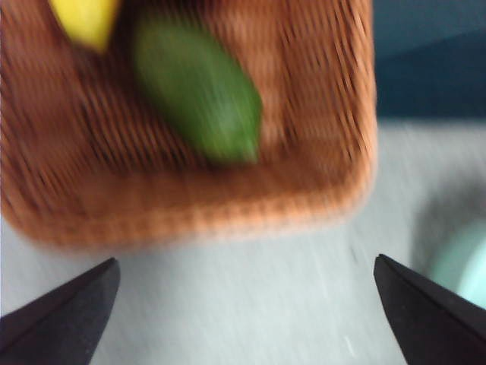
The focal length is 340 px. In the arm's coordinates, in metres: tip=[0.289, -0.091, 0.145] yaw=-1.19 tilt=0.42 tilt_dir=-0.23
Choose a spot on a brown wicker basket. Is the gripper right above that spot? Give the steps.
Brown wicker basket: pixel (304, 183)
Spot straight below the gripper: (221, 236)
Offset right in the picture ≈ 0.053 m
Offset up in the picture ≈ 0.027 m
Picture right, in the arm's axes = (cos(yaw), sin(yaw)) = (cos(-1.19), sin(-1.19)) = (0.372, -0.928)
Picture up, in the arm's axes = (-sin(yaw), cos(yaw)) = (0.928, 0.372)
Move = offset right × picture right + offset up × picture up = 0.053 × (0.372, -0.928) + 0.027 × (0.928, 0.372) = (0.045, -0.039) m
Goal = tip + move = (0.289, -0.091) + (0.045, -0.039) = (0.334, -0.130) m
Length of the move = √(0.045² + (-0.039)²) = 0.060 m
Lined up (within 0.02 m)? 0.060 ≥ 0.02, so no
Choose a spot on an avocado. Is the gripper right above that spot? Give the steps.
Avocado: pixel (199, 87)
Spot straight below the gripper: (221, 236)
Offset right in the picture ≈ -0.012 m
Offset up in the picture ≈ 0.078 m
Picture right, in the arm's axes = (cos(yaw), sin(yaw)) = (cos(-1.19), sin(-1.19)) = (0.372, -0.928)
Picture up, in the arm's axes = (-sin(yaw), cos(yaw)) = (0.928, 0.372)
Move = offset right × picture right + offset up × picture up = -0.012 × (0.372, -0.928) + 0.078 × (0.928, 0.372) = (0.068, 0.040) m
Goal = tip + move = (0.289, -0.091) + (0.068, 0.040) = (0.357, -0.051) m
Length of the move = √(0.068² + 0.040²) = 0.079 m
Lined up (within 0.02 m)? 0.079 ≥ 0.02, so no
